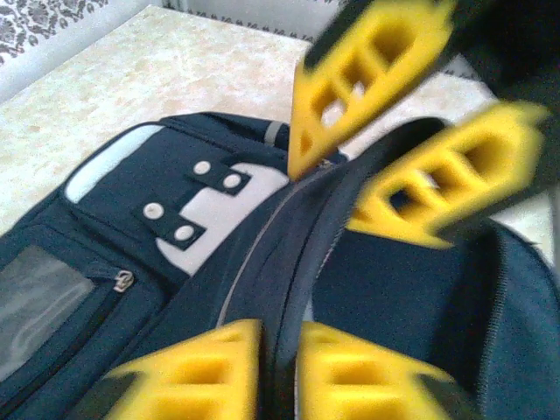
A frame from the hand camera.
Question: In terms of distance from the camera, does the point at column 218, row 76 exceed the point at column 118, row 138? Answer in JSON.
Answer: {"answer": true}

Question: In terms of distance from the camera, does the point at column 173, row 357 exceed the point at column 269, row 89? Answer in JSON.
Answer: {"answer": false}

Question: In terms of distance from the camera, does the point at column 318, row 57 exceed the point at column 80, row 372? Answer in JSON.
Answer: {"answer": false}

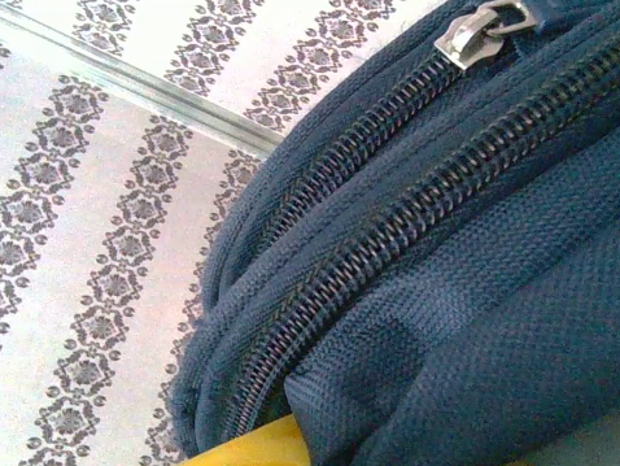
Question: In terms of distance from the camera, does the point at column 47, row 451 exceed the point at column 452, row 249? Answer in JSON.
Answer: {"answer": true}

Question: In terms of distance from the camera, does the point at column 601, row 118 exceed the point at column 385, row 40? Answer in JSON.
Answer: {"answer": false}

